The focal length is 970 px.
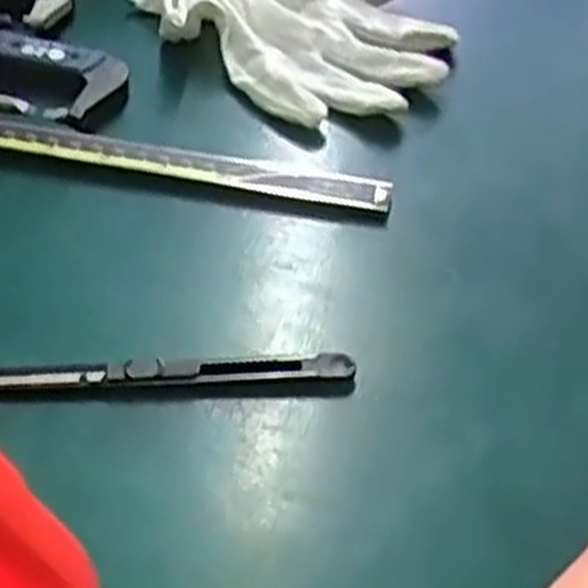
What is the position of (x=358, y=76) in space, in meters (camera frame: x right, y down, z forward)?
(0.029, -0.097, 0.448)

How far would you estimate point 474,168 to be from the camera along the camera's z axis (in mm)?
448

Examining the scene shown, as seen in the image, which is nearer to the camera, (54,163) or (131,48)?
(54,163)

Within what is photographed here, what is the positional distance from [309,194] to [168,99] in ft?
0.33

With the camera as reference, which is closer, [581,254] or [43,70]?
[581,254]

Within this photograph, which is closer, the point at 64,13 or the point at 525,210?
the point at 525,210

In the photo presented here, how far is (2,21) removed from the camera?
46.0 cm

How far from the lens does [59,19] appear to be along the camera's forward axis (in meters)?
0.48

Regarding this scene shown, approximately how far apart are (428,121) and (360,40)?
0.05 metres

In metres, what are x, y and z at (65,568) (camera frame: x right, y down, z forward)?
(-0.062, 0.075, 0.259)

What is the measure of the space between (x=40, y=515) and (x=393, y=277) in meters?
0.18

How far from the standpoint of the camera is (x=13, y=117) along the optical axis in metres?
0.42

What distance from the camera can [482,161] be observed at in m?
0.46

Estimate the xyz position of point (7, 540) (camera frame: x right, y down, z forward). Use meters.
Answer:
(-0.074, 0.063, 0.244)

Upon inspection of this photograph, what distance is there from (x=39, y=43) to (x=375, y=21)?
0.511 feet

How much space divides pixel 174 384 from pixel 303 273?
0.08 metres

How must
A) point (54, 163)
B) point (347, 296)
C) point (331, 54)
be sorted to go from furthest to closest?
point (331, 54) → point (54, 163) → point (347, 296)

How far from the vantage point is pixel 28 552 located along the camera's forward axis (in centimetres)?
24.9

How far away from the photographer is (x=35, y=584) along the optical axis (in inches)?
10.11

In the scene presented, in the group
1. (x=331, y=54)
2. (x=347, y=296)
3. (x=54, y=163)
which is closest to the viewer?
(x=347, y=296)

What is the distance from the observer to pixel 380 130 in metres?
0.44

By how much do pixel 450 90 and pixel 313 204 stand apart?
0.10m

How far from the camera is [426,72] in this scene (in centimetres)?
44.4
